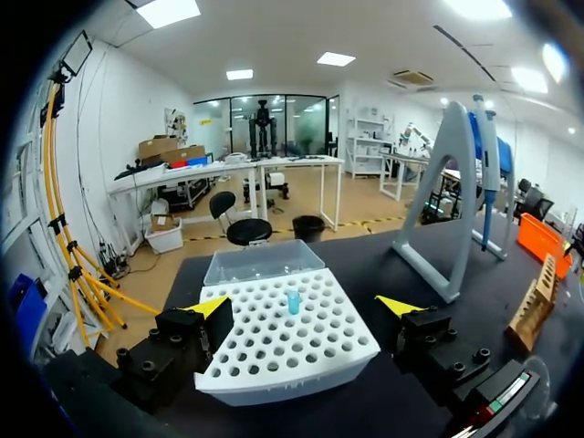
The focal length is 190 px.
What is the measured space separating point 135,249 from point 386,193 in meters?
3.91

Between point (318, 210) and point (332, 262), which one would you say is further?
point (318, 210)

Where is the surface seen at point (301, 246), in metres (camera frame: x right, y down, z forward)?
(0.000, 0.027, 0.287)

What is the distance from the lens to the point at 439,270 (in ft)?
0.90

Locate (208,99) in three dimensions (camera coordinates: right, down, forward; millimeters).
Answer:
(-2672, -3699, 4181)

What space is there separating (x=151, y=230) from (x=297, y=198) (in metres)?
2.11

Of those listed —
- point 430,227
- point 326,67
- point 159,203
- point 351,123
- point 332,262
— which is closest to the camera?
point 332,262

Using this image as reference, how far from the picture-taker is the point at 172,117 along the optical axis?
2921 millimetres

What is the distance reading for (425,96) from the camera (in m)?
3.39

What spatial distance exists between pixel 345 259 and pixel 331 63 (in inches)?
163.13

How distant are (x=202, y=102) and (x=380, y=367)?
20.623 feet

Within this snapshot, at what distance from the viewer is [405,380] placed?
0.414ft

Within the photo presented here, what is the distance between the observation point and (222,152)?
16.508ft

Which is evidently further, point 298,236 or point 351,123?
point 351,123

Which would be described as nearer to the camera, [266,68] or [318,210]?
[318,210]

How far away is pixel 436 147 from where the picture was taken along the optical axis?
0.688 feet

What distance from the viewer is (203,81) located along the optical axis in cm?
321.3

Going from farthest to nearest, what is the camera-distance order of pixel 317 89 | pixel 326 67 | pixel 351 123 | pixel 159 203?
pixel 317 89, pixel 351 123, pixel 326 67, pixel 159 203

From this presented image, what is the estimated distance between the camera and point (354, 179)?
421.4 centimetres

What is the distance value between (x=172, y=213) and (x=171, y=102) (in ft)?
8.26

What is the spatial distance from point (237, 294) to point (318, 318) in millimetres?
73

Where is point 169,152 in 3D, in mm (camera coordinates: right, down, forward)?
(-1909, -1096, 2162)

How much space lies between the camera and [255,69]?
3.14 metres
